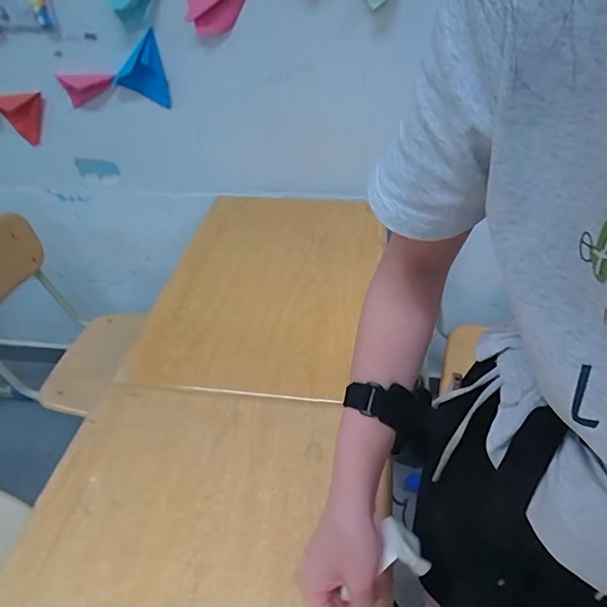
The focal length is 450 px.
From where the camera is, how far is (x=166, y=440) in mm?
585

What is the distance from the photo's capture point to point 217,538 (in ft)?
1.624

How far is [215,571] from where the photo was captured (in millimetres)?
465

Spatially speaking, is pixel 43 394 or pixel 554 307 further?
pixel 43 394

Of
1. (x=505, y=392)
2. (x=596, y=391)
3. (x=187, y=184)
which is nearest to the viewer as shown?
(x=596, y=391)

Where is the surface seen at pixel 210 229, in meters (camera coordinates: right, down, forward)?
(-0.210, -0.166, 1.002)

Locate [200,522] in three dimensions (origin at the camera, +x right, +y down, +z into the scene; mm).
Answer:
(-118, 251, 510)

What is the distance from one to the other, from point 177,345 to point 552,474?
567 mm

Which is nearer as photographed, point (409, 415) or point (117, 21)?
point (409, 415)

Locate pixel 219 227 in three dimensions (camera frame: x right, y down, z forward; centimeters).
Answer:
(-19.1, -17.4, 101.6)

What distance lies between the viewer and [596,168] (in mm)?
213

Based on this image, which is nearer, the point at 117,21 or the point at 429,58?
the point at 429,58

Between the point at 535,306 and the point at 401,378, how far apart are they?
0.149 m

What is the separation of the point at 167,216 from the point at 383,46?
34.27 inches

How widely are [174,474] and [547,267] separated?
0.483 meters

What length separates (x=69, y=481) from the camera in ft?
1.777

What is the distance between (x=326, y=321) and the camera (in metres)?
0.769

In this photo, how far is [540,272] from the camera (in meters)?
0.251

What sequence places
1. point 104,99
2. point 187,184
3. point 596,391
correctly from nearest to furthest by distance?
point 596,391 → point 104,99 → point 187,184

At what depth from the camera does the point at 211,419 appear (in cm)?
61.1

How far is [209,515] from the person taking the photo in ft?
1.695

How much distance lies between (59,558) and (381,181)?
506mm

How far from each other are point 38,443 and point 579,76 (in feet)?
6.747
